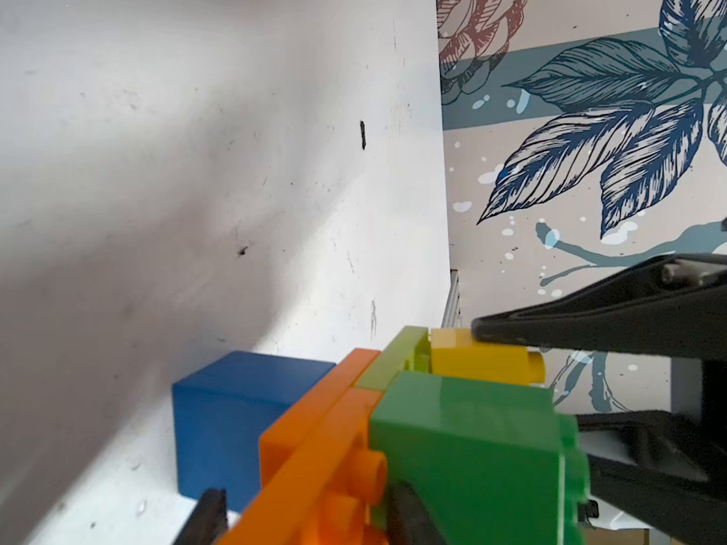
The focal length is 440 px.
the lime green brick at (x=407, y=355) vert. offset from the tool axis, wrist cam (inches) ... up by 0.1
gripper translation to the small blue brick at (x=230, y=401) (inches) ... left by 0.8, up by 0.1 and forward by 1.1
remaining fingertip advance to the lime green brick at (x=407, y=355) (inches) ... 1.7
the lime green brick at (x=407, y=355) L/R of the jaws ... right
